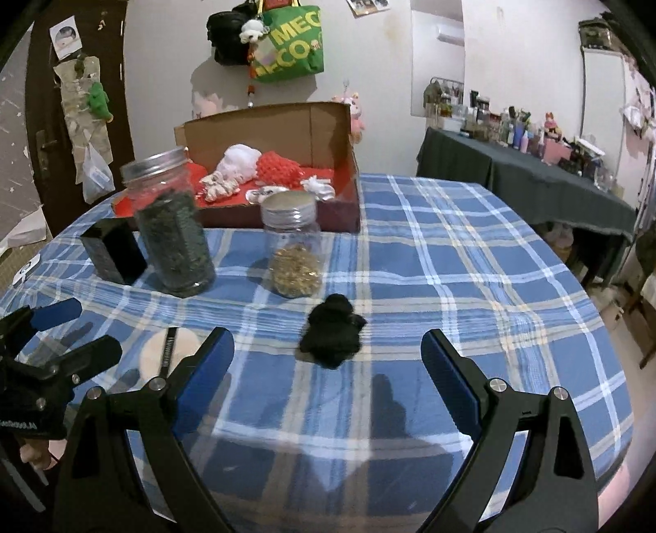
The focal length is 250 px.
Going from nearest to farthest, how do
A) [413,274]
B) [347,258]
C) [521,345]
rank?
[521,345]
[413,274]
[347,258]

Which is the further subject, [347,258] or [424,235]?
[424,235]

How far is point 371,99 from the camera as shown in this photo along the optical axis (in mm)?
1070

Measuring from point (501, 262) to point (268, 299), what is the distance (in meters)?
0.247

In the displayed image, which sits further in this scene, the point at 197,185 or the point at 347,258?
the point at 197,185

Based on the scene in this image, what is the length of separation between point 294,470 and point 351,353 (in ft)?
0.260

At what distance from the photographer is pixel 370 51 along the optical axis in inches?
35.87

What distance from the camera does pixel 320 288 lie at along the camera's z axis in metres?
0.215

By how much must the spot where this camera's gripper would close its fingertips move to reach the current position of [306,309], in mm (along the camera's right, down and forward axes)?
(-16, 0, 60)

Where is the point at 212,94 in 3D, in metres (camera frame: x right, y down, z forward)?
(-0.619, -0.910, 1.059)

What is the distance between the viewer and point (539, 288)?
7.46 inches

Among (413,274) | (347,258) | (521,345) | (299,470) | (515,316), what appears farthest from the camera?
(347,258)

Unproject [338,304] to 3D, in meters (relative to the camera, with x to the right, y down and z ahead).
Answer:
(0.008, 0.027, 0.156)

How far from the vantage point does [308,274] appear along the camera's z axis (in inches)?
7.90

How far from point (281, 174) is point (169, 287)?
25.1 centimetres

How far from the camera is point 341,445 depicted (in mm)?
109

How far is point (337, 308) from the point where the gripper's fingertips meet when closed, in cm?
2.7

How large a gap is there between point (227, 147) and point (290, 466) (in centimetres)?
54.1

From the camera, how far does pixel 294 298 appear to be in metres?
0.206

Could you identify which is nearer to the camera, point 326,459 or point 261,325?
point 326,459

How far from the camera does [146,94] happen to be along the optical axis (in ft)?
3.348

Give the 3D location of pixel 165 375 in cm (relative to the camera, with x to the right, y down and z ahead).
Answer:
(-10.5, 7.5, 12.9)

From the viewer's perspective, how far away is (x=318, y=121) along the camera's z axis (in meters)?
0.435

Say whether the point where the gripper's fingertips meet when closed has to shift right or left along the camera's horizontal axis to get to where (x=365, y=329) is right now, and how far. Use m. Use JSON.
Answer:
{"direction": "right", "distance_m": 0.027}

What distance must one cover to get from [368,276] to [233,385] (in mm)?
144

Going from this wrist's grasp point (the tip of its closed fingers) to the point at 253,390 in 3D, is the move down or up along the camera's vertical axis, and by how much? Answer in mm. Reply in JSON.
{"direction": "down", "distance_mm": 44}

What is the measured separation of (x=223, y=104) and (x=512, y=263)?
145.4 cm
